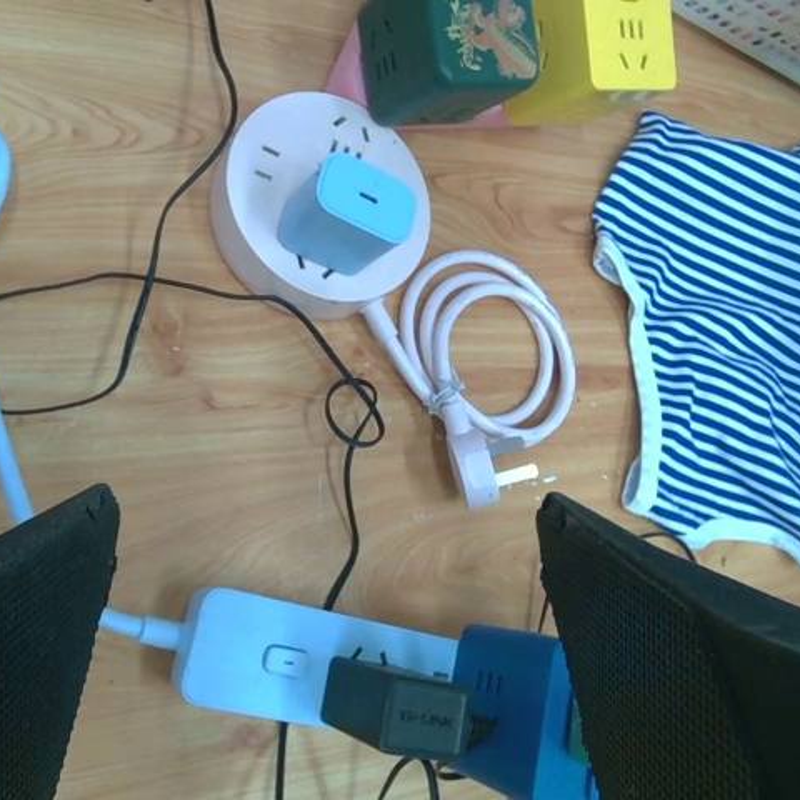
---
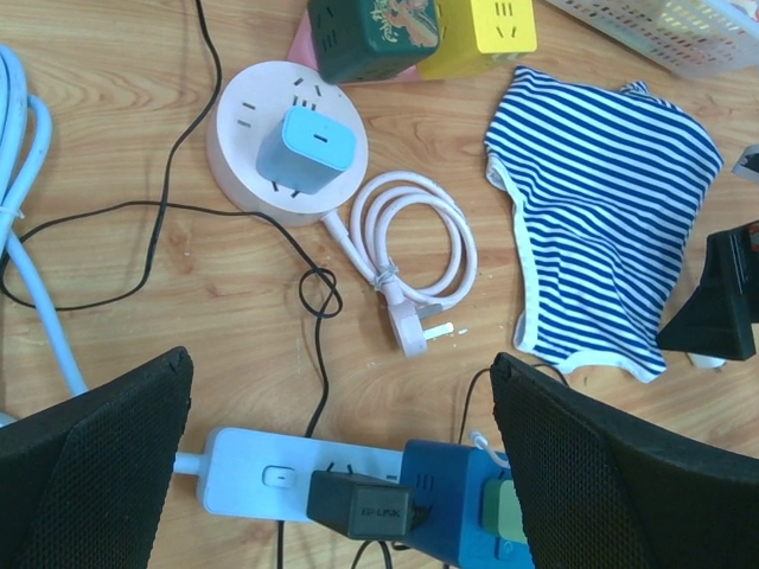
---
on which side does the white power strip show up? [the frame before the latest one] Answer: left
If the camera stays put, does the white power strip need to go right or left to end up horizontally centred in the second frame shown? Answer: right
